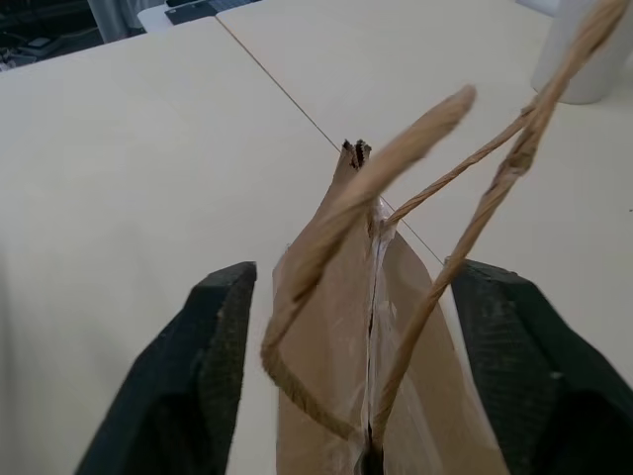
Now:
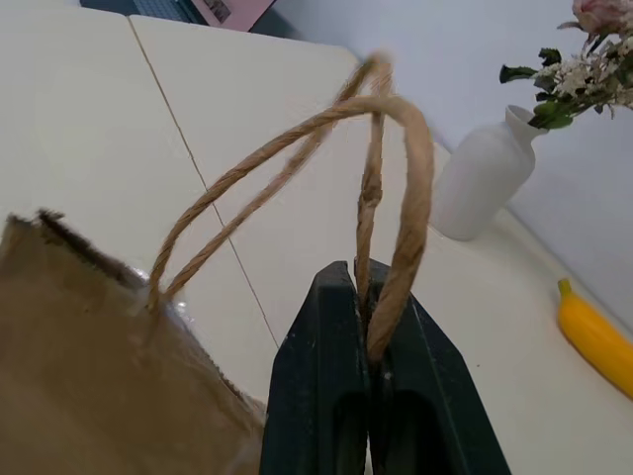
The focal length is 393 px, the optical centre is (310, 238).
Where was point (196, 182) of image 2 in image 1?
[307, 121]
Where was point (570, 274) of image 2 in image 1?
out of view
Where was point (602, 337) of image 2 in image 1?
out of view
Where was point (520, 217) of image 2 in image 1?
out of view
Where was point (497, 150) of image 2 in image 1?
out of view
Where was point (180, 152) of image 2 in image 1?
[288, 103]
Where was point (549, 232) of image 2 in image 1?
out of view
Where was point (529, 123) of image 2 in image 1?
out of view
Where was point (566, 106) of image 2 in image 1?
out of view
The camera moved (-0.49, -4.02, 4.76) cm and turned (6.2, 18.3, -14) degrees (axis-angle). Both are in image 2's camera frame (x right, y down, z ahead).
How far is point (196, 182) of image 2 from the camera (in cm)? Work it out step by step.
In image 1: (307, 121)
Lens distortion: small
Without the rotation = (307, 121) rotated by (-6.2, -18.3, 14) degrees = (204, 149)
Shift in y = 149 - 182 = -33 px
Pixels from centre = 149 - 238 = -89 px
Depth = (focal length * move down - pixels from centre * move ahead) / shift = (393 * (-4.02) - (-89) * 4.76) / (-33) = (-1579.86 - (-423.64)) / (-33) = -1156.22 / (-33) = 35.0 cm
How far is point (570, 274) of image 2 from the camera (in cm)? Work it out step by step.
In image 1: out of view, so can't triangulate
Depth: about 50.3 cm
